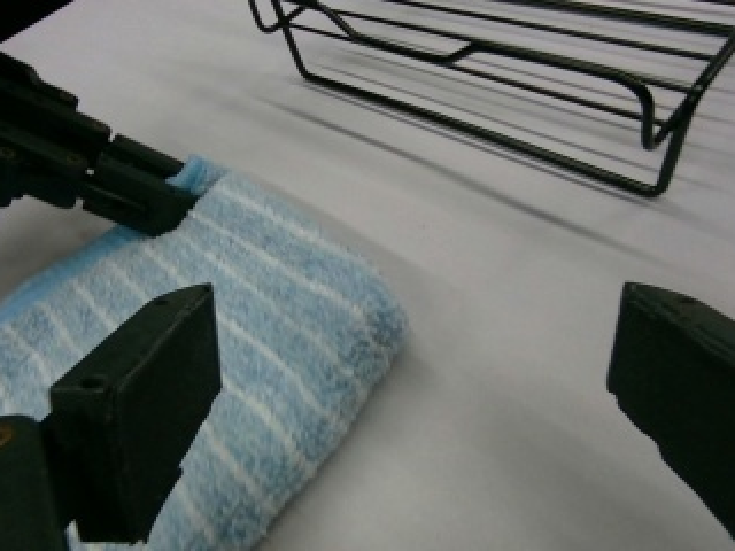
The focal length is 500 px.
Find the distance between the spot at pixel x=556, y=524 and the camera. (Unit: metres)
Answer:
0.125
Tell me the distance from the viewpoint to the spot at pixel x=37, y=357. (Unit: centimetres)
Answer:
18.3
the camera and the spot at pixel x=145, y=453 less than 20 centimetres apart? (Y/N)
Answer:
Y
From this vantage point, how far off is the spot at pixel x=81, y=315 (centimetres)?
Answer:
18.8
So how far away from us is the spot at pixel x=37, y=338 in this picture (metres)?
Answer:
0.188
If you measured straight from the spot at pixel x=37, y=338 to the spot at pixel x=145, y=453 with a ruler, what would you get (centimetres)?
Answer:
15.2
